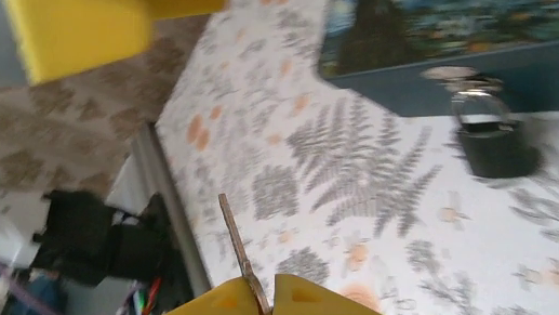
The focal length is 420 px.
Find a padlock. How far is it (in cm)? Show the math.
Location: (497, 149)
Edges: (462, 147), (520, 121)
Size in the image = √((520 - 462)² + (147 - 121)²) = 64 px
True size ≈ 2.9 cm
Distance from the camera = focal length · true size / size in the image = 420 · 2.9 / 64 = 19.0 cm
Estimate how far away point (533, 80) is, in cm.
17.9
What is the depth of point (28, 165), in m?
0.732
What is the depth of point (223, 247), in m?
0.418
